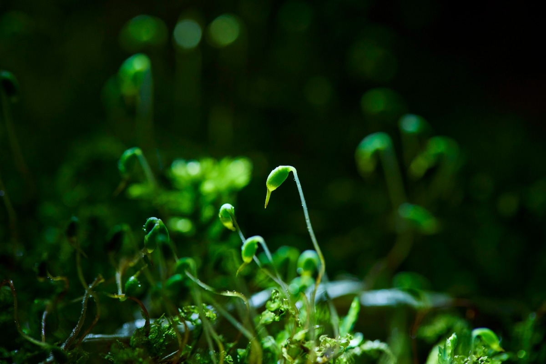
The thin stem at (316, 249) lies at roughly 4.5 centimetres from the camera.
